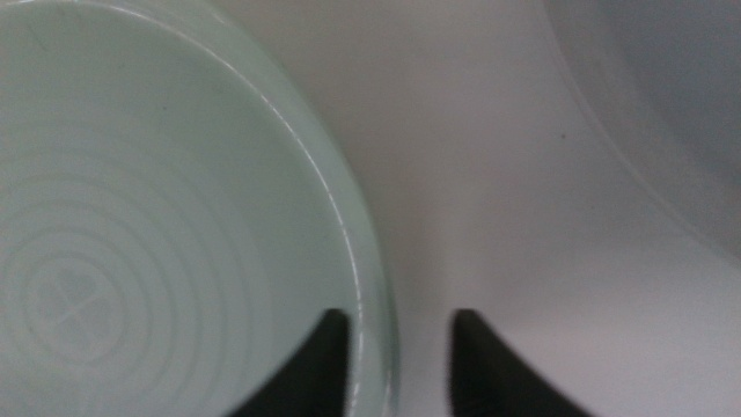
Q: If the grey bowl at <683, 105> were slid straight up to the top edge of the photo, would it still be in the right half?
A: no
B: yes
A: B
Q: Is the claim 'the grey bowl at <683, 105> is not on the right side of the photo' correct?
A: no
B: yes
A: A
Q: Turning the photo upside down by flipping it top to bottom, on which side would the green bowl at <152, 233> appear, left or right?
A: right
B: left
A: B
